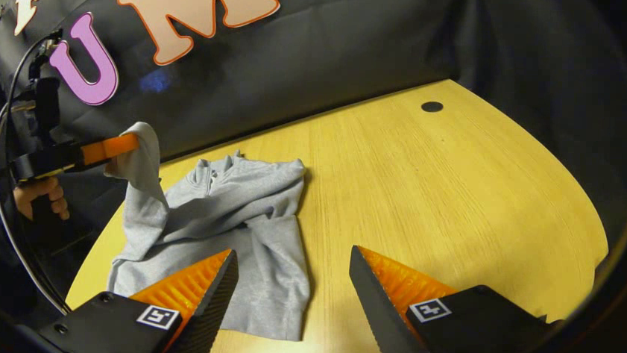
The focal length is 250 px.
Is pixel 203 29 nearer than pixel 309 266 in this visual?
No

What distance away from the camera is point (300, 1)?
44.5cm

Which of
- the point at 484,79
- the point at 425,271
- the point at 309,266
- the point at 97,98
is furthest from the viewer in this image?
the point at 484,79

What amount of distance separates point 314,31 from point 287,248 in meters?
0.564

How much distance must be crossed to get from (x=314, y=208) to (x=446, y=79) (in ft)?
2.046

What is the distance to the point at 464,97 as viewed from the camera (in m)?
0.510

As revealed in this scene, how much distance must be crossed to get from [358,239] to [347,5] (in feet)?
1.968

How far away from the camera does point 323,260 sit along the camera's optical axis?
1.049 feet

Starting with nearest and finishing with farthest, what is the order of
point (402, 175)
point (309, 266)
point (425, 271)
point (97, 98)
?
point (425, 271)
point (309, 266)
point (402, 175)
point (97, 98)

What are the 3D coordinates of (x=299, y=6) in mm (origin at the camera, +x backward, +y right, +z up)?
(-455, -22, 476)

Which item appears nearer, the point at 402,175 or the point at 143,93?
the point at 402,175

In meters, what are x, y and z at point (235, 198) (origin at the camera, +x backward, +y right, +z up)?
(-0.421, -0.140, -0.049)

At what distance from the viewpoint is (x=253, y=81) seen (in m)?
0.592

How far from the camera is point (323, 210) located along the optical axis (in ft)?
1.288

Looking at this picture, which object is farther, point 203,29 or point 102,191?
point 102,191

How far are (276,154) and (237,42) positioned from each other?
13.91 inches

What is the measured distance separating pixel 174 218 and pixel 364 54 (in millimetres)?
644

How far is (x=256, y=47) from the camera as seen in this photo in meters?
0.526

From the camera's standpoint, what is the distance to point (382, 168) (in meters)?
0.427

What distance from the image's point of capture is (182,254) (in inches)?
14.82

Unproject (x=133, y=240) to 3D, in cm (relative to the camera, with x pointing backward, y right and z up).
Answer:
(-37.0, -35.7, -16.1)

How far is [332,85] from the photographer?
61.8cm

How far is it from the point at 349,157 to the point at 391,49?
0.380 metres
